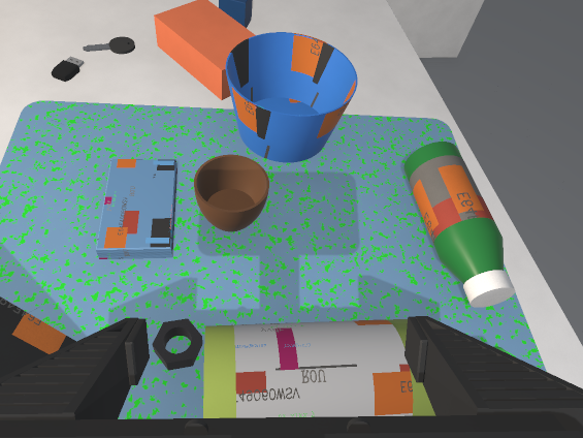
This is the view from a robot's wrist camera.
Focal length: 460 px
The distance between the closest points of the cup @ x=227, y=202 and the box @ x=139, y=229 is 18 mm.
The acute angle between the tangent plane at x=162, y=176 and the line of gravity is 90°.
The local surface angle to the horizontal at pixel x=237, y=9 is 90°.
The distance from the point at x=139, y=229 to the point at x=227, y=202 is 68 mm.
